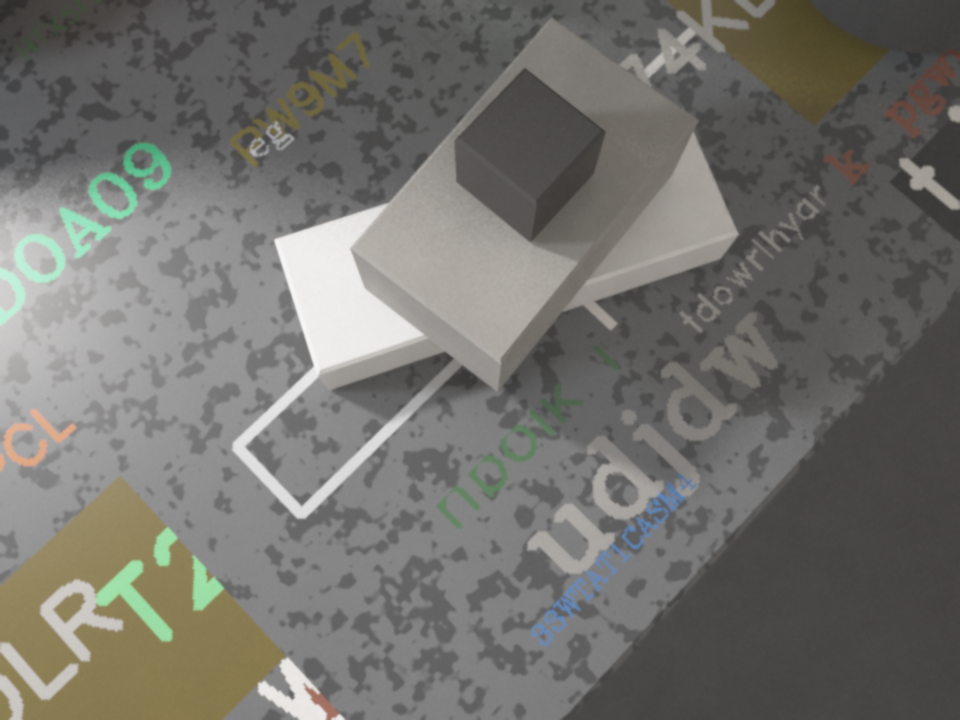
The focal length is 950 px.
1. How far off is point (958, 32) from whoever took this picture?
[A] 62.4 centimetres [B] 28.6 centimetres
B
2. I want to know how far the block seen at (487, 262) is from the camera.
[A] 13.1 centimetres [B] 38.5 centimetres [C] 22.5 centimetres
C
3. How far is the cube seen at (527, 154) from me, looking through this camera?
[A] 10.9 centimetres [B] 20.6 centimetres
B
4. What's the camera depth reading for point (766, 209)?
[A] 17.9 centimetres [B] 6.9 centimetres [C] 28.8 centimetres [D] 11.1 centimetres
C
